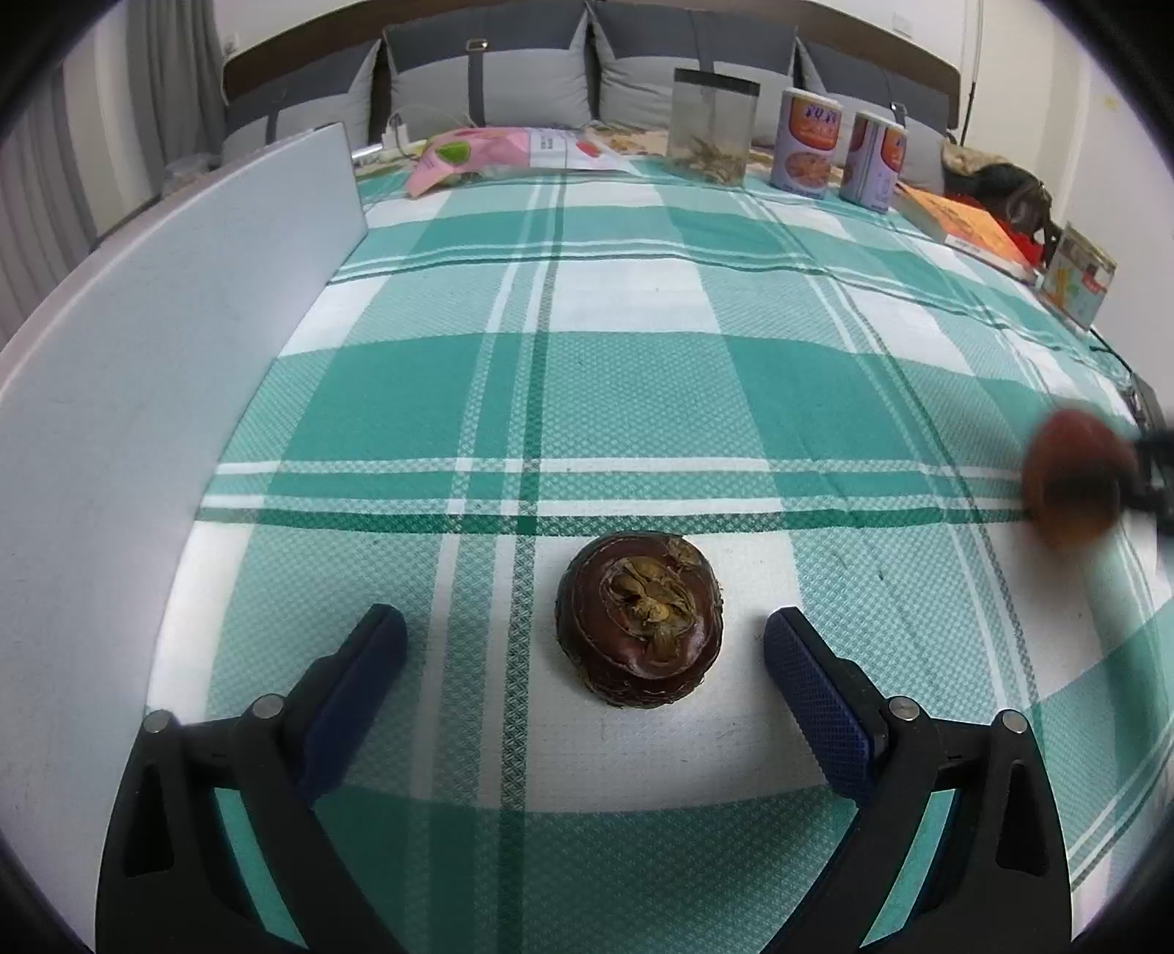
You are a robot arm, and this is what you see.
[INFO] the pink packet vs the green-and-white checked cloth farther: pink packet
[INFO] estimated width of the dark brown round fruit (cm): 4
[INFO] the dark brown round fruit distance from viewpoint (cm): 9
